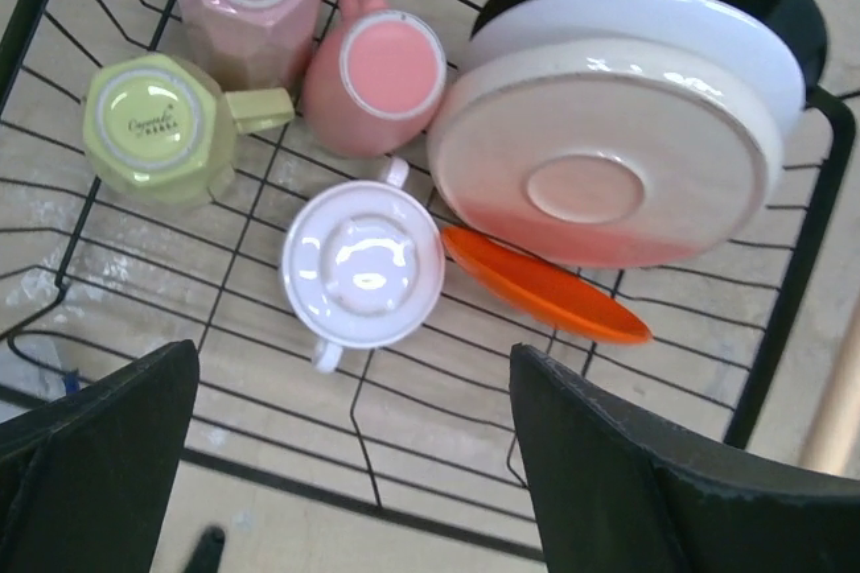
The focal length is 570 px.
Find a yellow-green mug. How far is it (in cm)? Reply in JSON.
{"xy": [164, 120], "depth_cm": 27.0}
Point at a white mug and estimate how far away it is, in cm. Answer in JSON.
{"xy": [362, 266], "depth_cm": 35.3}
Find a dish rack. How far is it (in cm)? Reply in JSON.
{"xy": [62, 263], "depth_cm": 38.0}
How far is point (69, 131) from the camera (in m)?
0.38
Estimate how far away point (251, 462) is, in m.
0.42
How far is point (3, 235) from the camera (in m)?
0.38
